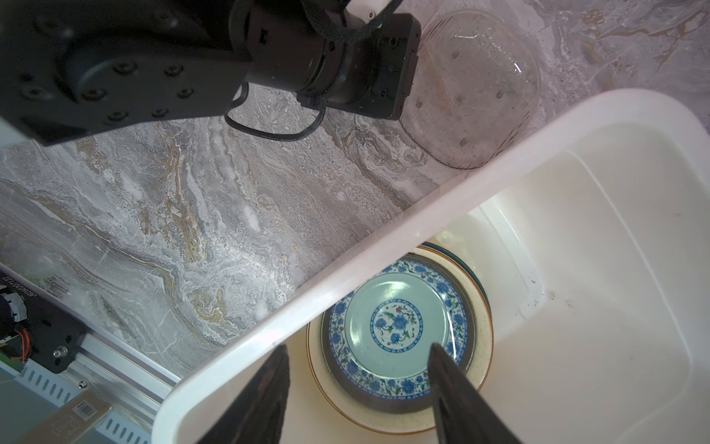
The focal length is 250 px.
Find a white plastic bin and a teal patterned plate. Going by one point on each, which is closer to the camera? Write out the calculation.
White plastic bin: at (592, 224), depth ≈ 19.0 cm
Teal patterned plate: at (408, 310), depth ≈ 25.6 cm
Depths: 19.0 < 25.6
Closer: white plastic bin
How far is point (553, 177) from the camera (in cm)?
19.3
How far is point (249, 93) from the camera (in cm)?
29.3
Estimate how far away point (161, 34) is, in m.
0.081
